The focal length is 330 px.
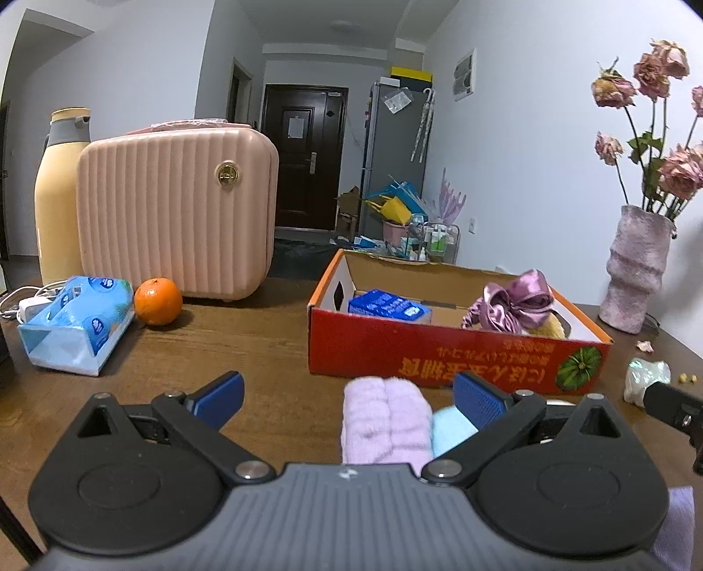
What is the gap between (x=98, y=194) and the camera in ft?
1.12

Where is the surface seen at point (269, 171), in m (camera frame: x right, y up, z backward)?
(-0.105, 0.160, -0.399)

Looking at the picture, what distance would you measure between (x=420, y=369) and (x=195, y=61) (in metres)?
2.82

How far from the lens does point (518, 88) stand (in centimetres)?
119.6

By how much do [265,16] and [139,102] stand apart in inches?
71.05

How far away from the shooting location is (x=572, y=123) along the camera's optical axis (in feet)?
2.83

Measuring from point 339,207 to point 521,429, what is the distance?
14.831ft

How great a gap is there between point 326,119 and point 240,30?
188.8cm

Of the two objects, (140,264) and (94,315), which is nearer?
(94,315)

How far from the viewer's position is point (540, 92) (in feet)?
3.36

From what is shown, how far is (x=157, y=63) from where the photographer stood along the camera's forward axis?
1.86 metres

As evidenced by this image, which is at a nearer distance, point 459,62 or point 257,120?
point 459,62

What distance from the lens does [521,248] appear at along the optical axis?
1.27 metres

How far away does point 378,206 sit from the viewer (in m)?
2.64

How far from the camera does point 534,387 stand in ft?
0.96

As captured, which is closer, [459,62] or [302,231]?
[459,62]

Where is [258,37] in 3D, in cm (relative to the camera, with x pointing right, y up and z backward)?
(-115.9, 324.2, -311.8)
